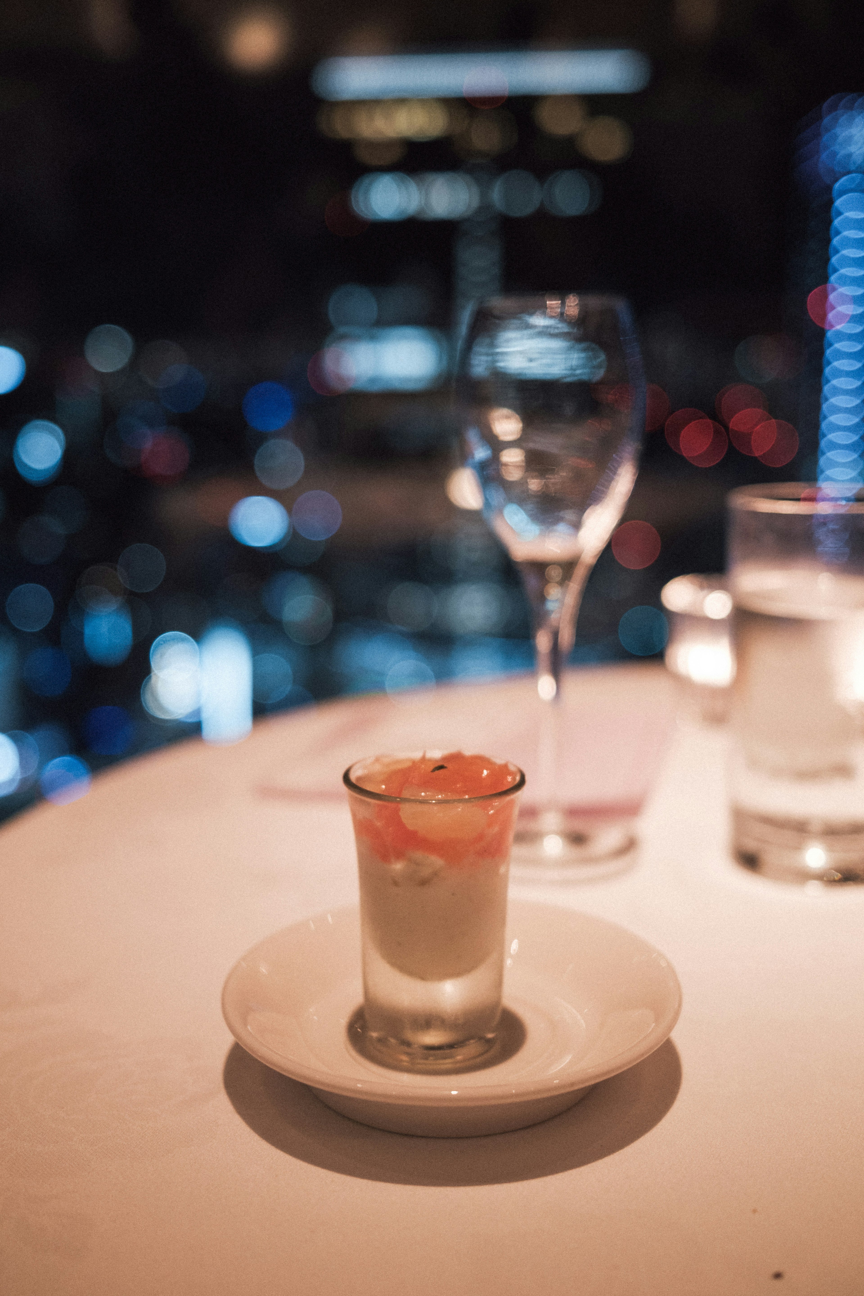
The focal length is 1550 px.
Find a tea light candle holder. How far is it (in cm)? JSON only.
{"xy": [701, 643], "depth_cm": 68.8}
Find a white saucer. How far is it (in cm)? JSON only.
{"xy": [544, 986], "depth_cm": 42.3}
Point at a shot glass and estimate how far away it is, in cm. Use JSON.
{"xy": [432, 920], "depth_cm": 40.0}
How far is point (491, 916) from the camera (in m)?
0.41
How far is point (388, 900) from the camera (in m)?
0.40
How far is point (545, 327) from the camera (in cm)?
51.8
